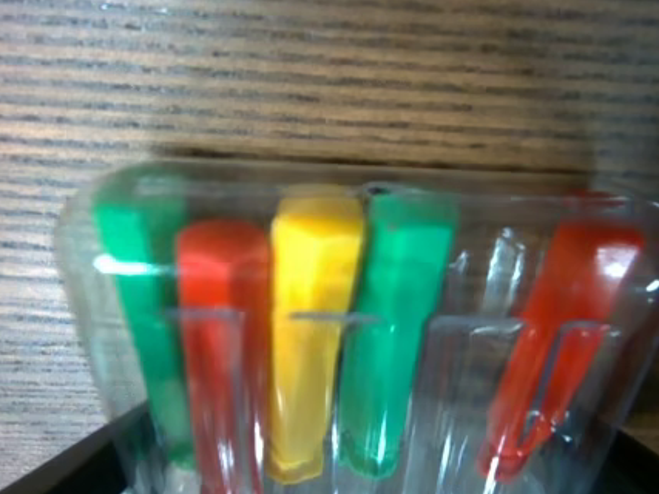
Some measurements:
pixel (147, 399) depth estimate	2.8 inches
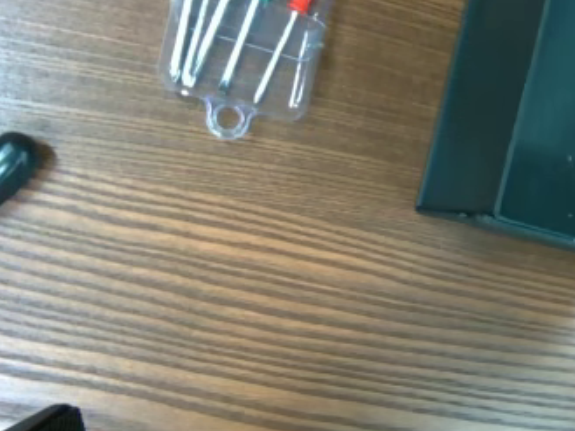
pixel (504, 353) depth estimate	12.7 inches
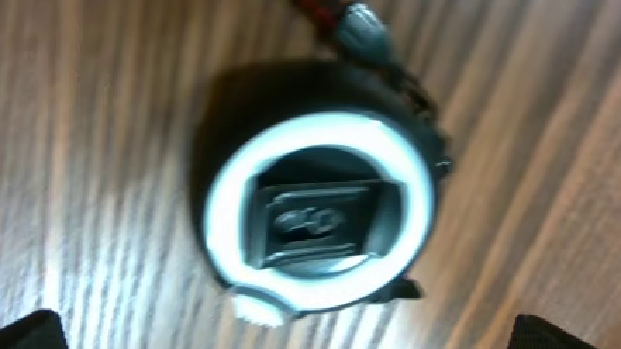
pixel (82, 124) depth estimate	4.3 inches
